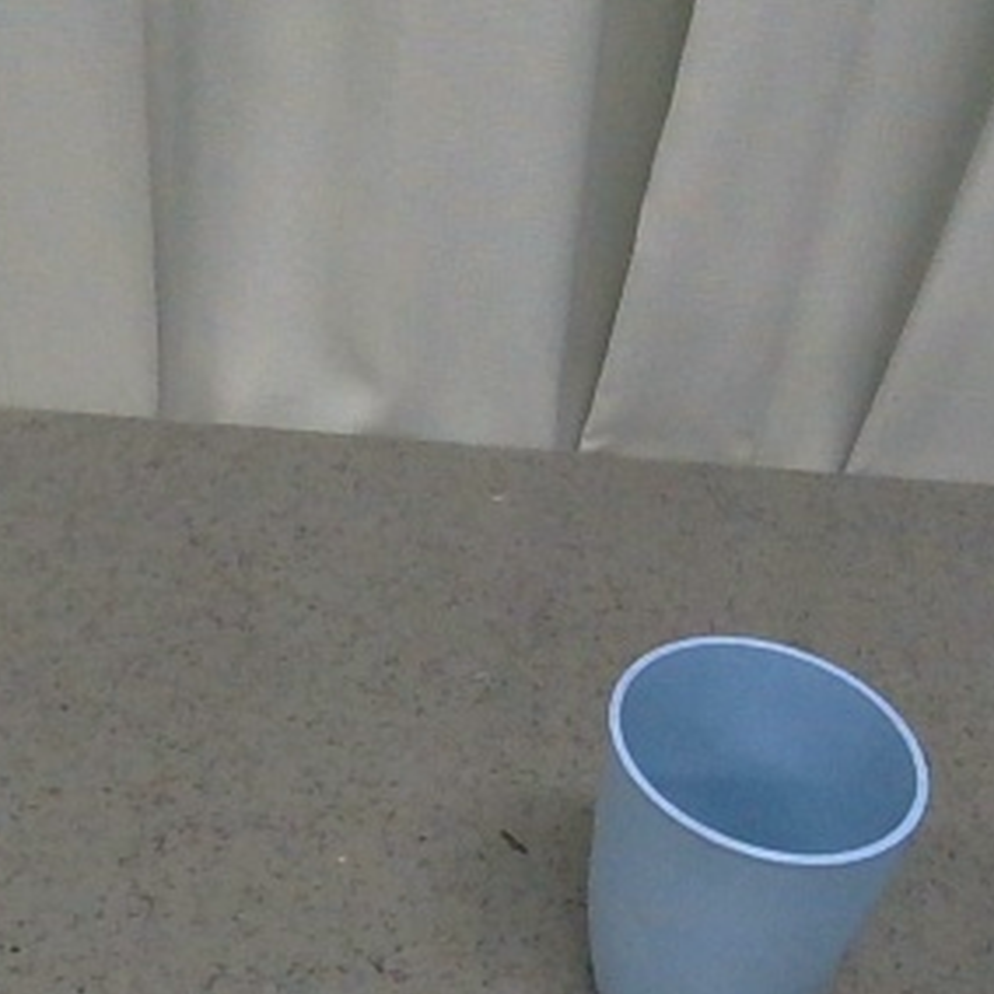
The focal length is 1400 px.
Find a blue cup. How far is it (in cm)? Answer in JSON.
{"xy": [757, 813], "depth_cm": 40.3}
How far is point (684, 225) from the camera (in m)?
0.596
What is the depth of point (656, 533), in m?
0.611
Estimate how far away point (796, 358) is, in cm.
64.4
